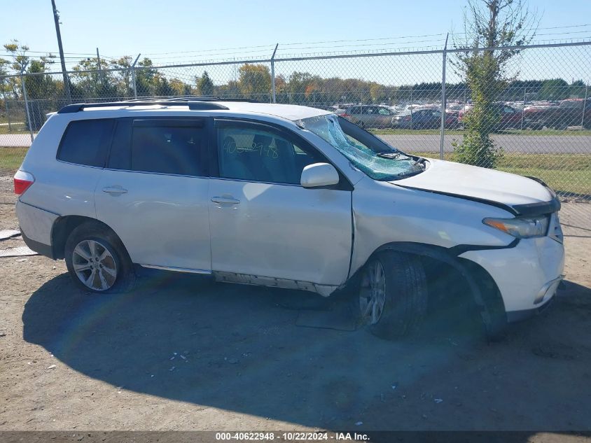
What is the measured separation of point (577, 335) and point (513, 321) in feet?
2.46

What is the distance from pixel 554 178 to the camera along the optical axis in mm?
10513

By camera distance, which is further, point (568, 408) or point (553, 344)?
point (553, 344)

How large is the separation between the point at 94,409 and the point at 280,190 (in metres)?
2.15

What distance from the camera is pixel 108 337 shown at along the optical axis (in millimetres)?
4755

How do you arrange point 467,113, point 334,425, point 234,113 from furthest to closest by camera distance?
point 467,113, point 234,113, point 334,425

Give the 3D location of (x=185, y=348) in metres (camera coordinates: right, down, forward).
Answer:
(-0.89, 1.03, 4.47)

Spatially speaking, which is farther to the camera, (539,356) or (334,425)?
(539,356)

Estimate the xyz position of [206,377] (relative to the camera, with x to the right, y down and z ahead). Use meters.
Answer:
(-0.65, 1.14, 4.02)

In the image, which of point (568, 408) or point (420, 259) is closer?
point (568, 408)

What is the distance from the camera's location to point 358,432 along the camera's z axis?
10.9 feet

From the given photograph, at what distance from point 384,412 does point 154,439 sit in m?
1.43

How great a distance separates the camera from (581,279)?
5.53 m

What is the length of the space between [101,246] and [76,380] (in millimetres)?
1672

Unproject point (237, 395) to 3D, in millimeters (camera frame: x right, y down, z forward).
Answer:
(-400, 1187, 3780)

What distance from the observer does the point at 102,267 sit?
552cm

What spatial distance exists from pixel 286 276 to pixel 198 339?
0.90m

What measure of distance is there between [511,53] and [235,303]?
257 inches

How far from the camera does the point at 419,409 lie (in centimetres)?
353

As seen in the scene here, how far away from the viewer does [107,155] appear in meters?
5.36

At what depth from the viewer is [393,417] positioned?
11.3 feet

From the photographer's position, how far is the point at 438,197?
4.21 metres

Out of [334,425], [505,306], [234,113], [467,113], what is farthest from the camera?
[467,113]
